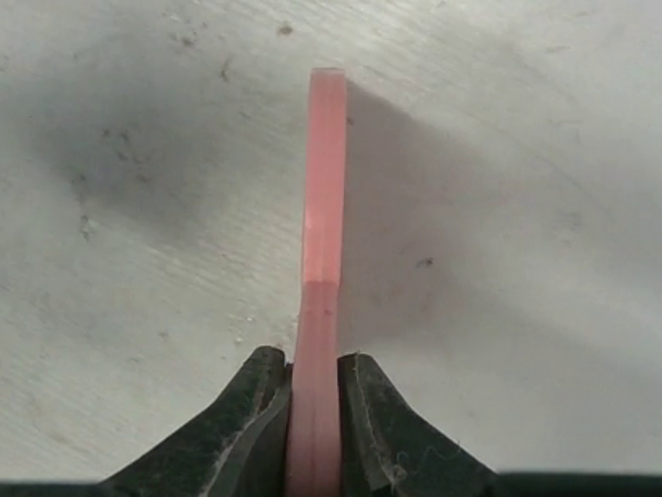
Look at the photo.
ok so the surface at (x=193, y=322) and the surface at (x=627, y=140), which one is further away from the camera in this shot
I think the surface at (x=193, y=322).
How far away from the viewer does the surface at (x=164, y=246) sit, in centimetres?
30.3 cm.
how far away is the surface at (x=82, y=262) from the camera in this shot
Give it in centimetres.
31.3 cm or so.
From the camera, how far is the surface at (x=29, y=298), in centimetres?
Looks like 32.2 cm.
